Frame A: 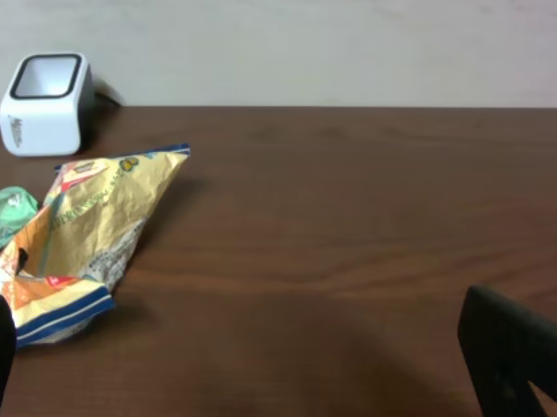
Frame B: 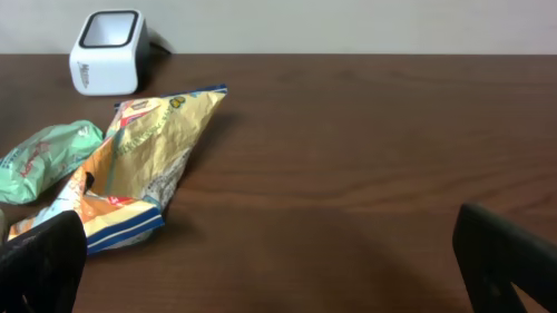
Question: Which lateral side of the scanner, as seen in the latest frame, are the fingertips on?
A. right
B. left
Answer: A

